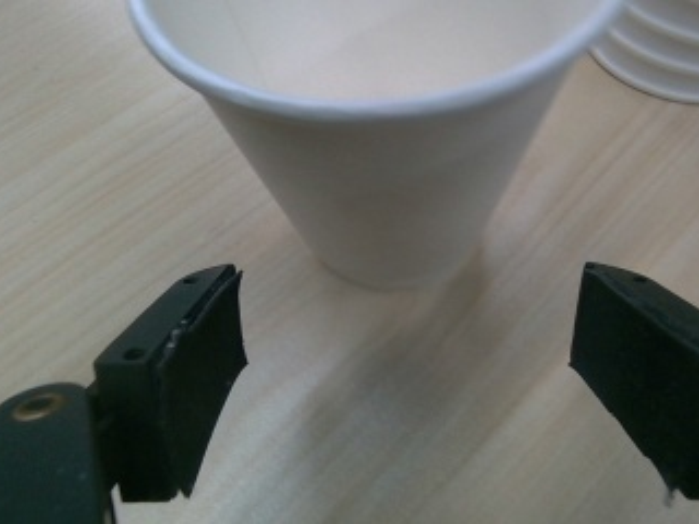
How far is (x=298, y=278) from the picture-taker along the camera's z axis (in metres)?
0.160

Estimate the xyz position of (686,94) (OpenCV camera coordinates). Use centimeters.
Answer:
(12.5, -6.2, 17.1)

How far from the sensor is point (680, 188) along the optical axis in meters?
0.159

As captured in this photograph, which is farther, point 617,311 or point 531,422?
point 531,422

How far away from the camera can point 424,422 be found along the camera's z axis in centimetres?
13.6

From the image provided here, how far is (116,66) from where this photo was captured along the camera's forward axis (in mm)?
217

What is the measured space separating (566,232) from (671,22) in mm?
79

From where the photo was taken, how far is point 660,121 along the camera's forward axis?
0.172 metres

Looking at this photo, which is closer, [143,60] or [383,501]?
[383,501]

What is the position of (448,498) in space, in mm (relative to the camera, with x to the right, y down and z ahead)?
(27, 64, 126)

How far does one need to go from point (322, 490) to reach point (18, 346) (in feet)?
0.369

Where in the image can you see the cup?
(381,132)

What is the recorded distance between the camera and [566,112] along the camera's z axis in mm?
178

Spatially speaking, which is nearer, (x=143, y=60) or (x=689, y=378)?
(x=689, y=378)

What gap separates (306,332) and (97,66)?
165mm

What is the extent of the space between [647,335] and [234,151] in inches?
6.18

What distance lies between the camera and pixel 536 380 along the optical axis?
13.7 centimetres

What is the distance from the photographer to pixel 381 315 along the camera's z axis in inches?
5.96
